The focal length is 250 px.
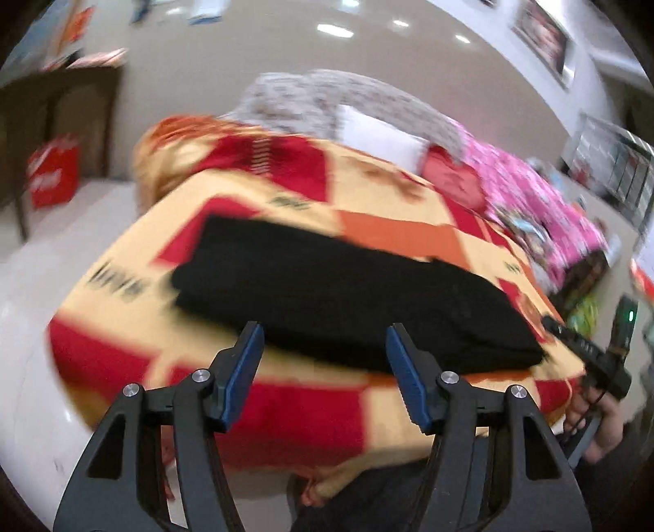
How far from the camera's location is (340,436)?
0.132m

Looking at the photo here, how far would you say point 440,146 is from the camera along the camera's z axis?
1069 mm

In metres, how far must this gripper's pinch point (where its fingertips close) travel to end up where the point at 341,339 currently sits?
0.039

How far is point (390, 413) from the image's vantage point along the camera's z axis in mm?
153

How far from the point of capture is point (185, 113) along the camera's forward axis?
1075mm

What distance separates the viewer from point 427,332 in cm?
19.6

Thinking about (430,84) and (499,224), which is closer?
(499,224)

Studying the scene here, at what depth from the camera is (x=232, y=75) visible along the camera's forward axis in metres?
1.005

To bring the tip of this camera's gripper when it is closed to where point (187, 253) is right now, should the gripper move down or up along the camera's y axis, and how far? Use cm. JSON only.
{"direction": "up", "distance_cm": 4.9}

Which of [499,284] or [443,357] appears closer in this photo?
[443,357]

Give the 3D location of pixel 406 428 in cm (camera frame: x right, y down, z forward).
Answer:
(5.9, 11.4, 14.6)

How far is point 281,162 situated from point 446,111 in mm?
1423

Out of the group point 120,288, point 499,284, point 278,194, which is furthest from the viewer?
point 499,284

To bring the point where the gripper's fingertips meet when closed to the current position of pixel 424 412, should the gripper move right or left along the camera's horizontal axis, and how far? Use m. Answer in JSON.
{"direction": "right", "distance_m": 0.031}

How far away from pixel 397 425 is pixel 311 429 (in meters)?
0.062

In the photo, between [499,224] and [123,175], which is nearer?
[499,224]

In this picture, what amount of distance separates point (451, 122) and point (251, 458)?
152.4 cm

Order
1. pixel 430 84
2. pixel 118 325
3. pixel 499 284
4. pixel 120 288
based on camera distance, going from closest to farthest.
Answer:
pixel 118 325 < pixel 120 288 < pixel 499 284 < pixel 430 84

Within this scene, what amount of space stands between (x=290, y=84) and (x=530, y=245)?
1.272m

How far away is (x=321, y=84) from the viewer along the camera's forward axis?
0.902m

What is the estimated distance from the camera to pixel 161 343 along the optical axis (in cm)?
13.6

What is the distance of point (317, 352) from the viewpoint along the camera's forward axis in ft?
0.542

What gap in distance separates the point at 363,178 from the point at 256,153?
0.675 feet

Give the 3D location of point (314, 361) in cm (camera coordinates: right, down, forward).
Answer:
(-0.6, 6.5, 16.8)

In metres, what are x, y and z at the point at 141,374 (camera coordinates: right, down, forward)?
(-0.111, 0.065, 0.114)

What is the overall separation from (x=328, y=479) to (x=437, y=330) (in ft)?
0.493

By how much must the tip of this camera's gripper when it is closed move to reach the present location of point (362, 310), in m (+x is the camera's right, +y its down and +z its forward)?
(0.030, -0.002, 0.061)
